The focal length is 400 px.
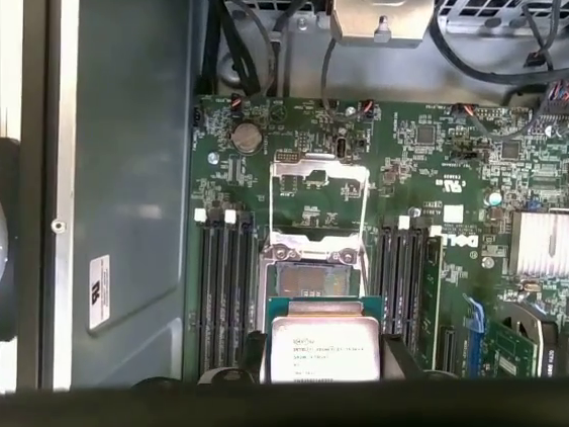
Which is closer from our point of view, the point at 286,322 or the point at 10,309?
the point at 286,322

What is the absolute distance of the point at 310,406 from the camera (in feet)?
0.284

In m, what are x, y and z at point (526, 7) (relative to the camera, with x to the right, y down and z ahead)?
(0.157, -0.133, 0.256)

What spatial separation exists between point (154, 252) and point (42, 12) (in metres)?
0.134

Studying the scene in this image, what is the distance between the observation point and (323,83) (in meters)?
0.243

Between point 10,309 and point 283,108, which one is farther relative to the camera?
point 10,309

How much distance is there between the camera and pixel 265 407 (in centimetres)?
8.7

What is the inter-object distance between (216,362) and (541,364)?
202mm

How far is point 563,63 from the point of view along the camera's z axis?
27.8cm

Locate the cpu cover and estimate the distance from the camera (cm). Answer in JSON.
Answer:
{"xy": [318, 160], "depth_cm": 24.3}

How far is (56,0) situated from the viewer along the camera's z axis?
0.133 meters

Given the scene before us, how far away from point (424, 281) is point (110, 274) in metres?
0.192

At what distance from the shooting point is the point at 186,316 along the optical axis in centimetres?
28.5

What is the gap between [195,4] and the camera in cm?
28.3

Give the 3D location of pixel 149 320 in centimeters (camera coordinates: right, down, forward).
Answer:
(-7.8, 6.1, 22.9)

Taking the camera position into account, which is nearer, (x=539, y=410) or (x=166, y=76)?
(x=539, y=410)

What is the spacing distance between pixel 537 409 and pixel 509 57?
274 mm

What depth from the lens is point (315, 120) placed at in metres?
0.278
